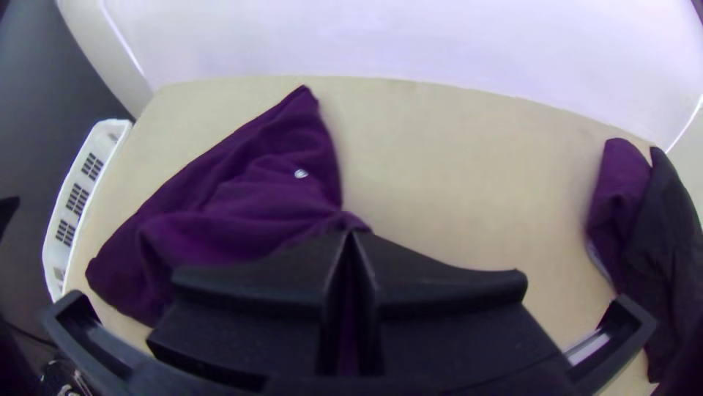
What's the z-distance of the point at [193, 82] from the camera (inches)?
~18.1 inches.
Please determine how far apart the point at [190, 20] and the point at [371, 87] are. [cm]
~49.4 centimeters.
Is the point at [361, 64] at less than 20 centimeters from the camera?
No.
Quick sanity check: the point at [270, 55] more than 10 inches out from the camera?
Yes.
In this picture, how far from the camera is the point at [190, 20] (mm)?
~440 millimeters.
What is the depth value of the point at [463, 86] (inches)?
~17.8 inches.
